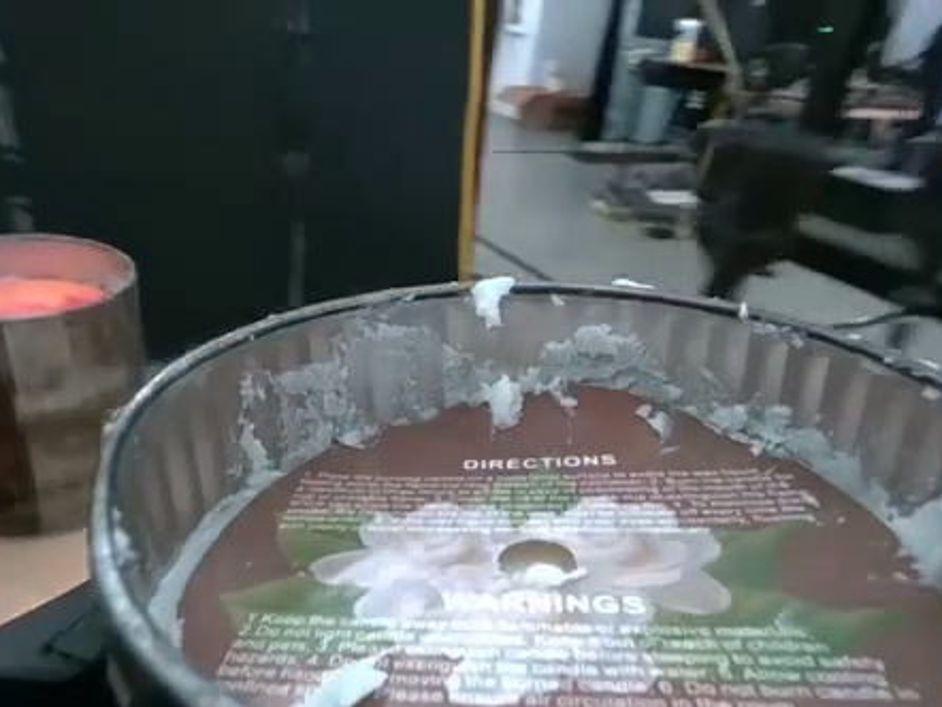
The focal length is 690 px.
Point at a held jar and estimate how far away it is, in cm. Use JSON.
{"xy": [13, 365], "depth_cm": 22.0}
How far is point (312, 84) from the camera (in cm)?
205.6
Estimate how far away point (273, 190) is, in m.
2.155
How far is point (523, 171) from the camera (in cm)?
512.6
